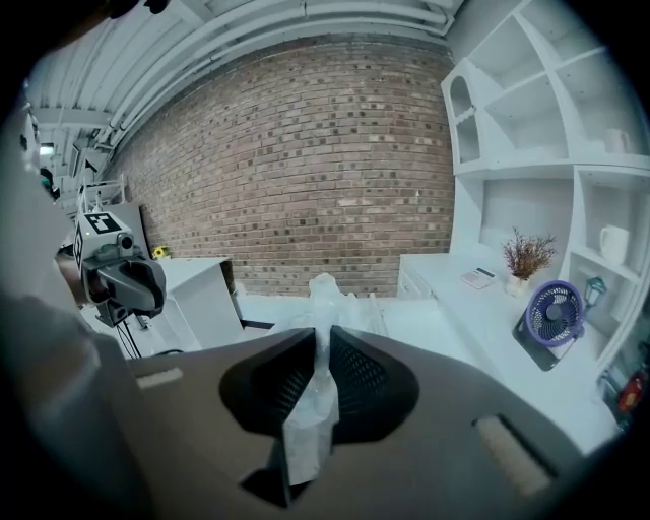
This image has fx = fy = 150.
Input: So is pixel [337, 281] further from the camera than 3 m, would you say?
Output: No
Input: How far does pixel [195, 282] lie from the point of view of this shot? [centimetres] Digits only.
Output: 85.6
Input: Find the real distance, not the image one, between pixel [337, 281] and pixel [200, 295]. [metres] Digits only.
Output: 1.021
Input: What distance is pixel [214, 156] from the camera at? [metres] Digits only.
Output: 0.939
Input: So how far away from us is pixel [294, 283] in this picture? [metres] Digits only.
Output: 1.228
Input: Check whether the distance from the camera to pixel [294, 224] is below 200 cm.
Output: Yes
